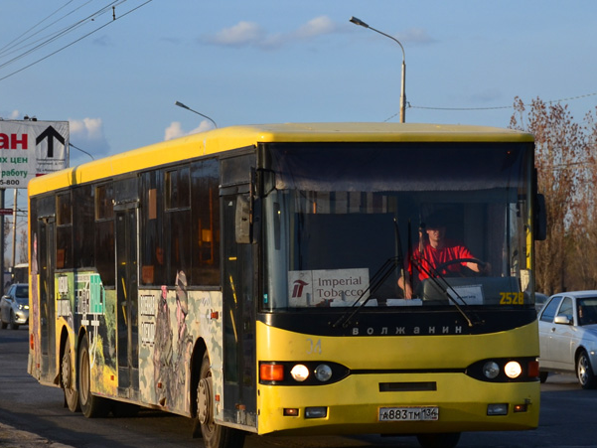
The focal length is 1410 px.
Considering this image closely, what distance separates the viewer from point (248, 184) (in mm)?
11898

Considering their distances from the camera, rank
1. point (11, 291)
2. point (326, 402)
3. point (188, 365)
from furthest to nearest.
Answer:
point (11, 291) → point (188, 365) → point (326, 402)

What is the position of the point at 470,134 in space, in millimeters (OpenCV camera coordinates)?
(1462, -761, 11927)

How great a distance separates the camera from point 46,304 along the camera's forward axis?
1932 centimetres

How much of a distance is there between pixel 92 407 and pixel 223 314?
5.26m

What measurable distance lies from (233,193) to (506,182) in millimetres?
2367

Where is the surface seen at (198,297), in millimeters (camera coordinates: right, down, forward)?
(-944, 693, 13274)

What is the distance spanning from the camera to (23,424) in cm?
1648

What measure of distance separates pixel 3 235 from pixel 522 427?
209 feet

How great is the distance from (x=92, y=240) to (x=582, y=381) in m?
8.99

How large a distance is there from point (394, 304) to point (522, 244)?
1.23 m

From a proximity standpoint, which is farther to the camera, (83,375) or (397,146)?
(83,375)

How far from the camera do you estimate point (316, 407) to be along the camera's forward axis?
11.4m

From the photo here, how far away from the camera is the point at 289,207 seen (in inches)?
456

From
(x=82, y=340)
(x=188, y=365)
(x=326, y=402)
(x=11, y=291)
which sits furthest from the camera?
(x=11, y=291)

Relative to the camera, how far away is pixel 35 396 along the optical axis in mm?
20880

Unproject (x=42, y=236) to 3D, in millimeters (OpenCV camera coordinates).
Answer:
(-3541, 179, 19561)

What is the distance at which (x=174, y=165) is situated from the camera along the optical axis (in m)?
14.1

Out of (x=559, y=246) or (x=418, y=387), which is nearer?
(x=418, y=387)

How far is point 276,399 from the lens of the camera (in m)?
11.4

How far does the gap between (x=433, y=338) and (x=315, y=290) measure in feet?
3.47

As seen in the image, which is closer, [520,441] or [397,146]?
[397,146]

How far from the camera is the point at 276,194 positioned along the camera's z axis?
1160cm
